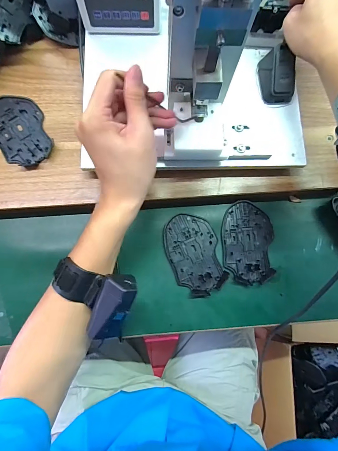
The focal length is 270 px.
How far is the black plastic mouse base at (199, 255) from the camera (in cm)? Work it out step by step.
Opposite edges: (176, 215), (208, 296)
Real size ≈ 12.5 cm
Apparent size = √((208 − 176)² + (296 − 215)²) = 87 px
Distance = focal length × real size ÷ apparent size = 270 × 12.5 ÷ 87 = 38.8 cm
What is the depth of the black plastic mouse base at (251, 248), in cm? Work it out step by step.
Opposite edges: (245, 200), (248, 286)
Real size ≈ 12.4 cm
Apparent size = √((248 − 245)² + (286 − 200)²) = 86 px
Distance = focal length × real size ÷ apparent size = 270 × 12.4 ÷ 86 = 38.9 cm
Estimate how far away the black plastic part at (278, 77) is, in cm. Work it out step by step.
Opposite edges: (279, 43), (279, 104)
Real size ≈ 8.3 cm
Apparent size = 104 − 43 = 61 px
Distance = focal length × real size ÷ apparent size = 270 × 8.3 ÷ 61 = 36.7 cm
